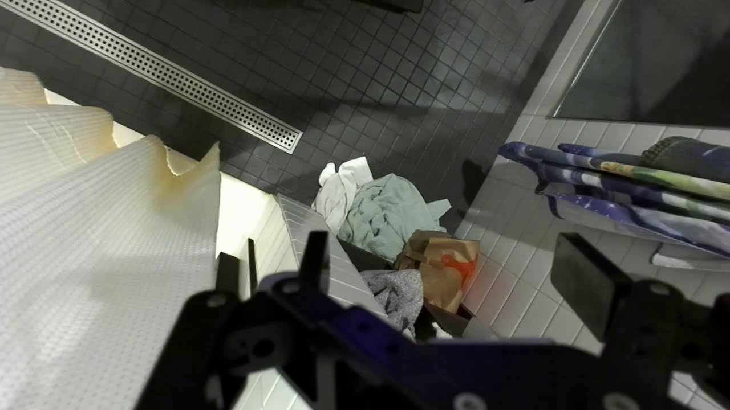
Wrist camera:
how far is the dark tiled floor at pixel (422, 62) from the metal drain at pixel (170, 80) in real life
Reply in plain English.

In the real scene, the metal drain at pixel (170, 80) and the dark tiled floor at pixel (422, 62) are separated by 28.3 inches, point to point.

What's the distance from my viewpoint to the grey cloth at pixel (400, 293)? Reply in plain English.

The camera sees the grey cloth at pixel (400, 293) at a depth of 35.4 inches.

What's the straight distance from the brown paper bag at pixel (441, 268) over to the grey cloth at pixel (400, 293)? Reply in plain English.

The vector from the brown paper bag at pixel (441, 268) to the grey cloth at pixel (400, 293) has a length of 10.6 inches.

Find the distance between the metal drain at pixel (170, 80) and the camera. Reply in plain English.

Along the camera's viewing axis, the metal drain at pixel (170, 80) is 43.2 inches out.

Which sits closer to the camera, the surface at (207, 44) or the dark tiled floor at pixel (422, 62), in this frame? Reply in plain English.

In the depth comparison of the surface at (207, 44) and the dark tiled floor at pixel (422, 62), the closer one is the surface at (207, 44).

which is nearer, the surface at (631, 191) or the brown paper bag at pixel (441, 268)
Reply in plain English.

For the surface at (631, 191) versus the brown paper bag at pixel (441, 268), closer to the camera is the surface at (631, 191).

